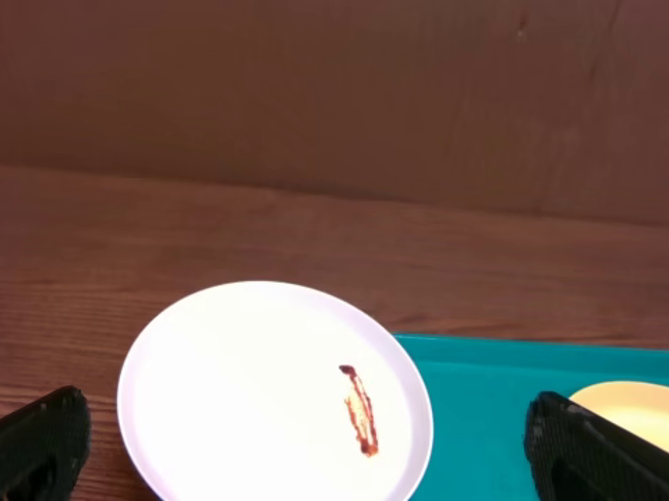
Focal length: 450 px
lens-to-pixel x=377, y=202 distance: 61.3 cm
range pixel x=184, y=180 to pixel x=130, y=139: 8.7 cm
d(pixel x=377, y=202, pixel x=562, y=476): 53.8 cm
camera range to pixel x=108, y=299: 37.5 cm
